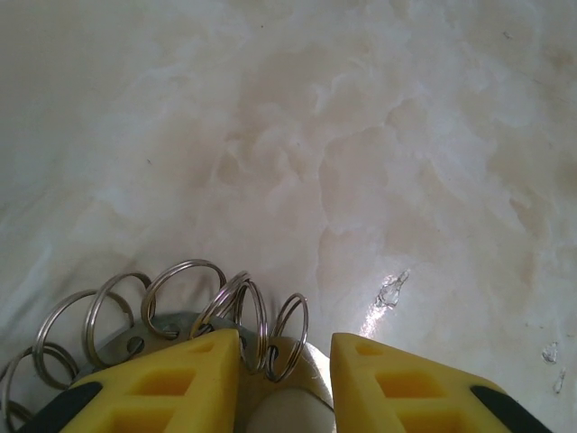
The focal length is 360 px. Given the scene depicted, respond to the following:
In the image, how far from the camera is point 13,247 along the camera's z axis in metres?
0.089

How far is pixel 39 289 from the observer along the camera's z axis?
0.088m

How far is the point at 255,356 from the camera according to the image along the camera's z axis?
3.93 inches

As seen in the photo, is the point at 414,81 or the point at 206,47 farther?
the point at 414,81

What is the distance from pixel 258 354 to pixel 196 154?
0.205 feet

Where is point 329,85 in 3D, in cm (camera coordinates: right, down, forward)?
(1.8, -5.1, 13.4)

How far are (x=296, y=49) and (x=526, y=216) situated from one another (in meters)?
0.117

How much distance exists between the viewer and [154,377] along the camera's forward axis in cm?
7.2

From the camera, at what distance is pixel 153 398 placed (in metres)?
0.060

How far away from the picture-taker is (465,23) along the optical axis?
170 mm

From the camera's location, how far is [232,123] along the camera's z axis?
0.117 meters

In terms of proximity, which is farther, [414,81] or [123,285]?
[414,81]

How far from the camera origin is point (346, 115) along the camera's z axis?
0.435 feet

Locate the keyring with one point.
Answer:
(185,298)

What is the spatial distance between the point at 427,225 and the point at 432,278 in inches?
0.77

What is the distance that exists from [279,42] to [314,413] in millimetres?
126

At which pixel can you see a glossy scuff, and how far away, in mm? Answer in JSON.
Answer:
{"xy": [390, 290], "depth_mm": 119}

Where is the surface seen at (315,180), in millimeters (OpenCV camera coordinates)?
(11, -13, 121)

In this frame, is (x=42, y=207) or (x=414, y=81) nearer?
(x=42, y=207)
